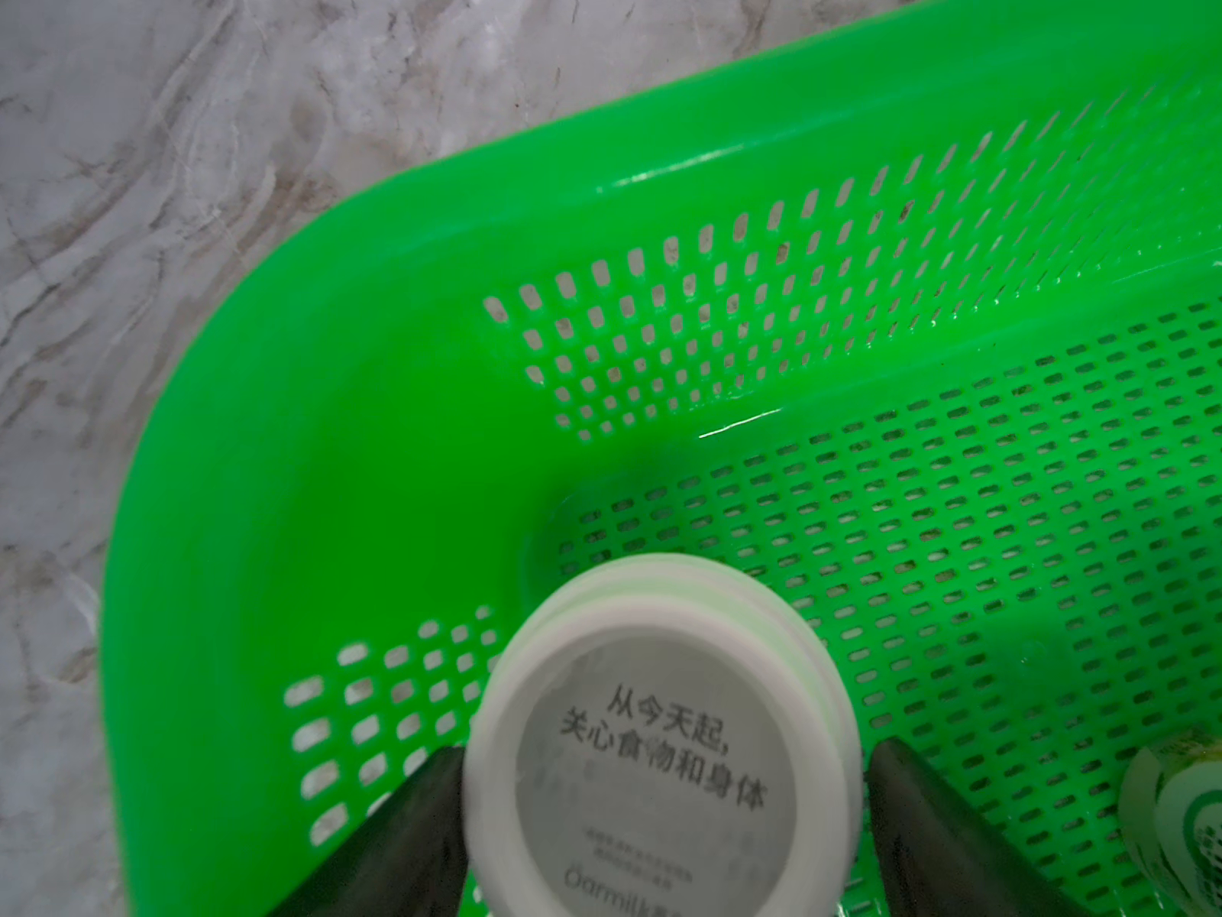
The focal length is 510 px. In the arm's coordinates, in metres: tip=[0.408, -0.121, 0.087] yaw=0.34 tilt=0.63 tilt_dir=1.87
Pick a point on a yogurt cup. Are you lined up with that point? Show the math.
Yogurt cup: pixel (661, 715)
Going straight down, the gripper lands at: (671, 768)
Offset right in the image ≈ -0.002 m
Offset up in the image ≈ 0.012 m
Image right, in the arm's axes = (cos(yaw), sin(yaw)) = (cos(0.34), sin(0.34)) = (0.943, 0.333)
Image up, in the arm's axes = (-sin(yaw), cos(yaw)) = (-0.333, 0.943)
Move = offset right × image right + offset up × image up = -0.002 × (0.943, 0.333) + 0.012 × (-0.333, 0.943) = (-0.006, 0.011) m
Goal = tip + move = (0.408, -0.121) + (-0.006, 0.011) = (0.402, -0.110) m
Length of the move = √((-0.006)² + 0.011²) = 0.013 m
Lined up (within 0.02 m)? 0.013 < 0.02, so yes
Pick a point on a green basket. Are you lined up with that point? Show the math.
Green basket: pixel (303, 475)
Going straight down, the gripper lands at: (671, 768)
Offset right in the image ≈ -0.065 m
Offset up in the image ≈ 0.050 m
Image right, in the arm's axes = (cos(yaw), sin(yaw)) = (cos(0.34), sin(0.34)) = (0.943, 0.333)
Image up, in the arm's axes = (-sin(yaw), cos(yaw)) = (-0.333, 0.943)
Move = offset right × image right + offset up × image up = -0.065 × (0.943, 0.333) + 0.050 × (-0.333, 0.943) = (-0.078, 0.026) m
Goal = tip + move = (0.408, -0.121) + (-0.078, 0.026) = (0.330, -0.095) m
Length of the move = √((-0.078)² + 0.026²) = 0.082 m
Lined up (within 0.02 m)? 0.082 ≥ 0.02, so no
